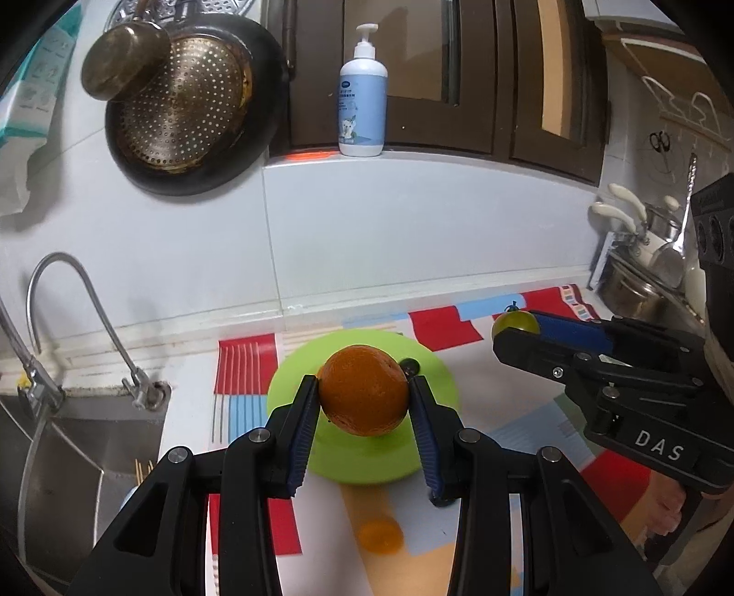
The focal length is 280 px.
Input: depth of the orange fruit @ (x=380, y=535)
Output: approximately 172 mm
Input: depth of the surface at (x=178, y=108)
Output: approximately 174 mm
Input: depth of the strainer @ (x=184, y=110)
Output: approximately 178 mm
